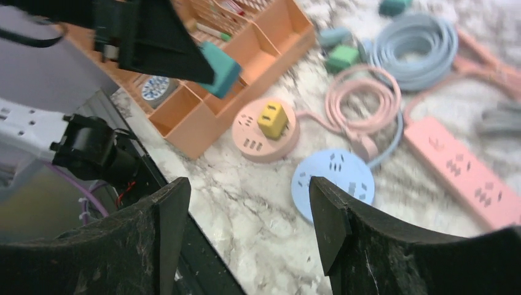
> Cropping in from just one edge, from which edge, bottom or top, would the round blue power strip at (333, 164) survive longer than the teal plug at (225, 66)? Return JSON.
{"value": "top"}
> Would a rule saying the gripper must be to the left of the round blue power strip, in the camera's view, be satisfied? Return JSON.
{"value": "yes"}
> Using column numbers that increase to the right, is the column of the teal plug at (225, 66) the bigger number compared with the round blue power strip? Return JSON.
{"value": "no"}
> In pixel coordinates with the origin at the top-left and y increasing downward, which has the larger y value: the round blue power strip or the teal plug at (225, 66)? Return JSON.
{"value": "the round blue power strip"}
